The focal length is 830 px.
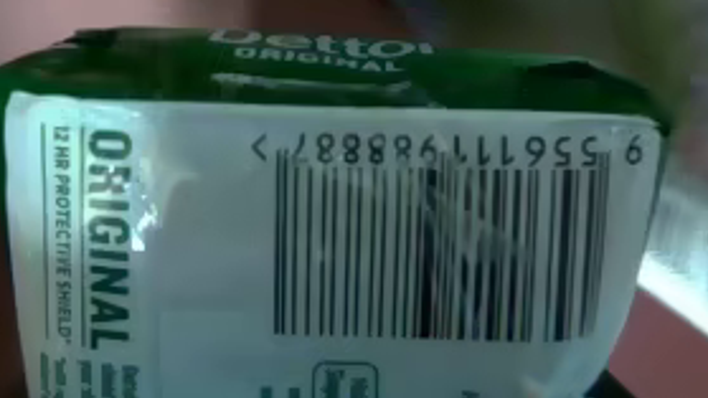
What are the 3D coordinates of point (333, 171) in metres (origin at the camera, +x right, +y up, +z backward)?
(-0.002, 0.002, -0.061)

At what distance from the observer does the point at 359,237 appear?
0.205ft

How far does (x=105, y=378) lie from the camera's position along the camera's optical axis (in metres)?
0.065

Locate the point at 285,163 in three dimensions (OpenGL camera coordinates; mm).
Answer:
(-5, 3, -60)

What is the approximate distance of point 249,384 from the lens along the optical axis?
66 millimetres

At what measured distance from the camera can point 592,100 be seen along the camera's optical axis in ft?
0.209

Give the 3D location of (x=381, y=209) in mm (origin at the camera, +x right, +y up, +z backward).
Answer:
(2, -1, -62)

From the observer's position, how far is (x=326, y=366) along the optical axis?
66 mm

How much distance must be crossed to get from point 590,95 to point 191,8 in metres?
0.117

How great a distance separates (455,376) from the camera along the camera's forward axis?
6.7 cm

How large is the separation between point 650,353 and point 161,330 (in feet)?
0.548

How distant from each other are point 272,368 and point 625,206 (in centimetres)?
2.9

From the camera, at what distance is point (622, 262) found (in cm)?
6.5

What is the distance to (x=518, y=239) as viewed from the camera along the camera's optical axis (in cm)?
6.3

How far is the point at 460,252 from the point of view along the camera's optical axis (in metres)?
0.063

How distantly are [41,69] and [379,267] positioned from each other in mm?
30

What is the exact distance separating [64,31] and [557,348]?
125 millimetres
